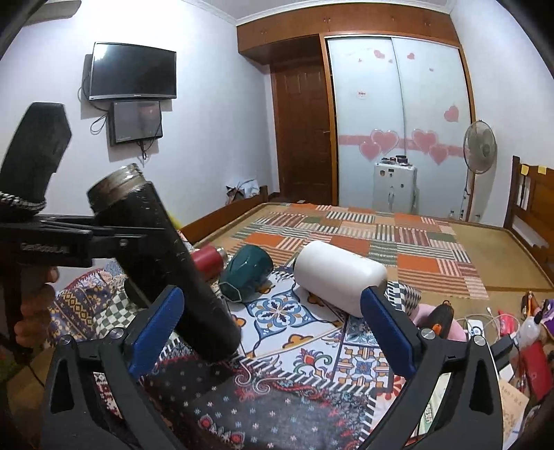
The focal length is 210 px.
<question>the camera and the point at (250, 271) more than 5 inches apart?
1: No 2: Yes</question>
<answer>2</answer>
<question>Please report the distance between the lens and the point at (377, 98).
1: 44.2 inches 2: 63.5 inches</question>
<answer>2</answer>
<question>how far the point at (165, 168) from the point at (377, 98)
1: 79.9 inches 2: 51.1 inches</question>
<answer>1</answer>
